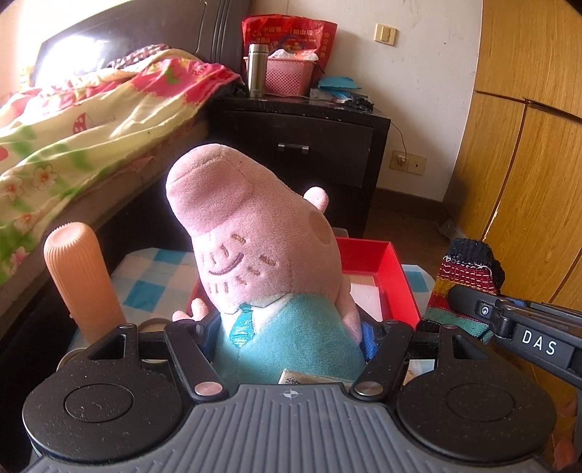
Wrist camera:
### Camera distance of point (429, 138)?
103.0cm

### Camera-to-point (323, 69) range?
90.8cm

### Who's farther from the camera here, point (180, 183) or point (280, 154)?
point (280, 154)

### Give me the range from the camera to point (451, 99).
90.5cm

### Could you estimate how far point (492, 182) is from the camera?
75.0cm

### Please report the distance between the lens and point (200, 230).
10.3cm

